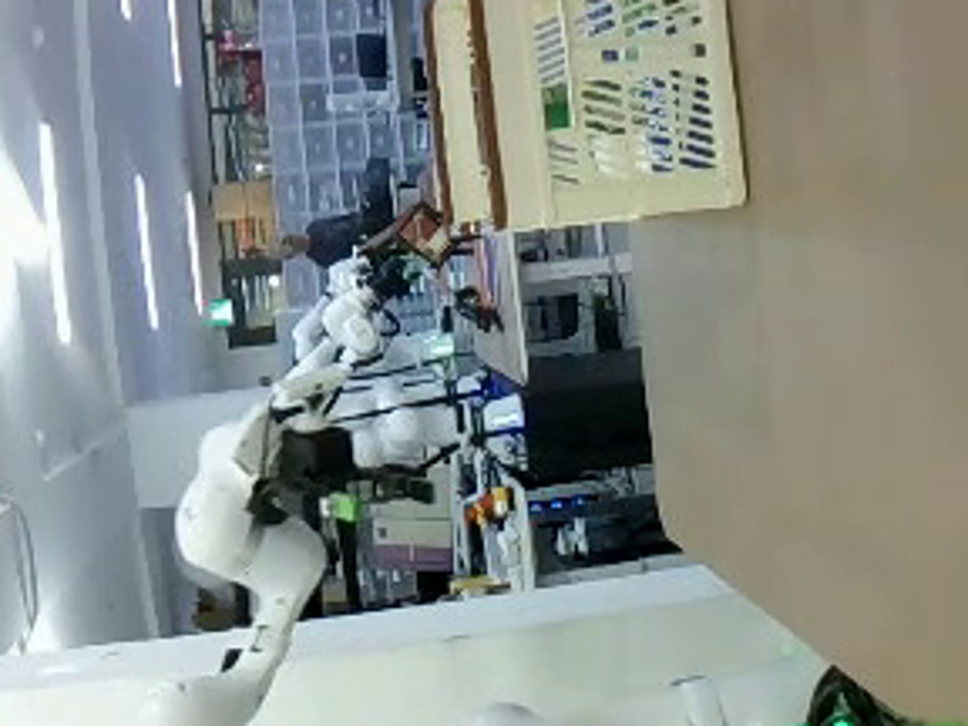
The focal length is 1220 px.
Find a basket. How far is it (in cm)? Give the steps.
Pixel: (620, 72)
Edges: (491, 73), (731, 46)
Span in the image = √((731 − 491)² + (73 − 46)²) = 242 px
Actual span ≈ 17.9 cm
Depth = focal length × actual span ÷ span in the image = 1220 × 17.9 ÷ 242 = 90.2 cm
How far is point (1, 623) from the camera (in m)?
3.432
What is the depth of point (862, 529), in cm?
76.7
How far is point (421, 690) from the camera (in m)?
1.897
